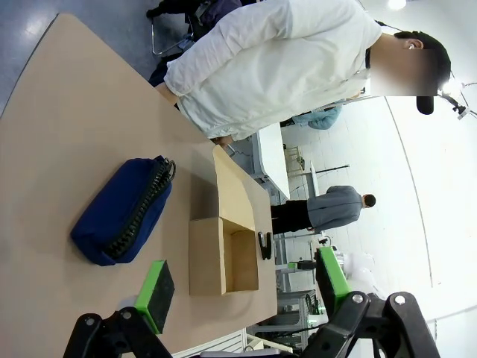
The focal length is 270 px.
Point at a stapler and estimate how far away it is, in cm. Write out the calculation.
Position in the image: (264, 245)
Edge pixels: (264, 233), (264, 259)
Apparent span = 259 − 233 = 26 px
True span ≈ 11.2 cm
Distance from the camera = focal length × true span / apparent span = 270 × 11.2 / 26 = 116.3 cm
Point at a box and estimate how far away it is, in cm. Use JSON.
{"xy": [205, 257], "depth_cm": 60.4}
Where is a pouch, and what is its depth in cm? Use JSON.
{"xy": [122, 212], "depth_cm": 35.7}
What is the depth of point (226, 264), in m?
0.778
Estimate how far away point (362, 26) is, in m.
0.587
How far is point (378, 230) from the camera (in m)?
3.932
